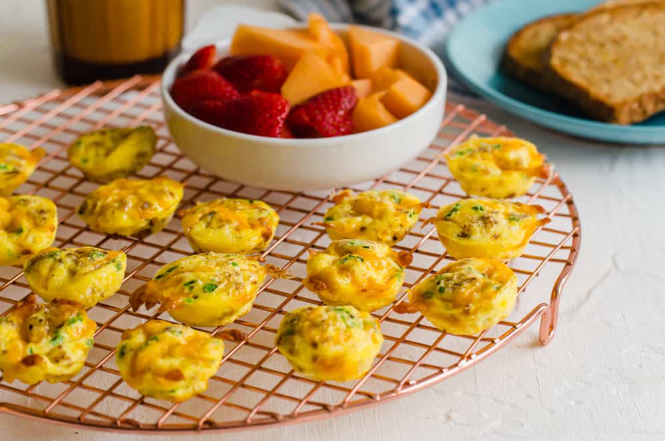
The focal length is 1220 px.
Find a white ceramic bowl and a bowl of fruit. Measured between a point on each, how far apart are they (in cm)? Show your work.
White ceramic bowl: at (311, 152), depth ≈ 54.1 cm
Bowl of fruit: at (305, 104), depth ≈ 56.0 cm
Difference in the image plane ≈ 2.3 cm
Depth difference = 56.0 − 54.1 = 1.9 cm
Distance = √(difference in the image plane² + depth difference²) = √(2.3² + 1.9²) = 3.0 cm
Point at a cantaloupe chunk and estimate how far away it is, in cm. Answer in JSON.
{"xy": [275, 43], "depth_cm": 59.3}
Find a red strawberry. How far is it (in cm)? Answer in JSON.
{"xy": [253, 72], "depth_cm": 57.6}
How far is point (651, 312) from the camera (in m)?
0.53
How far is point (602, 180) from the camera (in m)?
0.62
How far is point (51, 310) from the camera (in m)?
0.47
